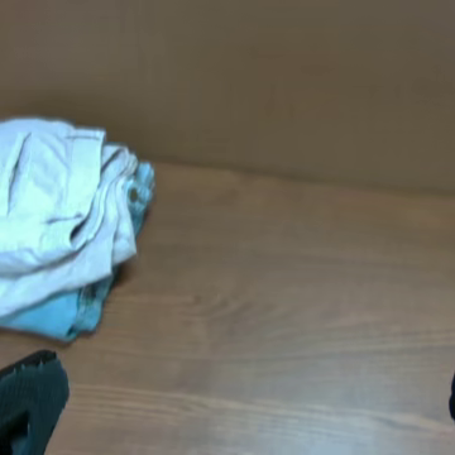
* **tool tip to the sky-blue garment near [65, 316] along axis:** 28.2 cm
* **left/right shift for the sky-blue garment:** left: 21.0 cm
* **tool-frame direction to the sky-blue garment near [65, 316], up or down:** down
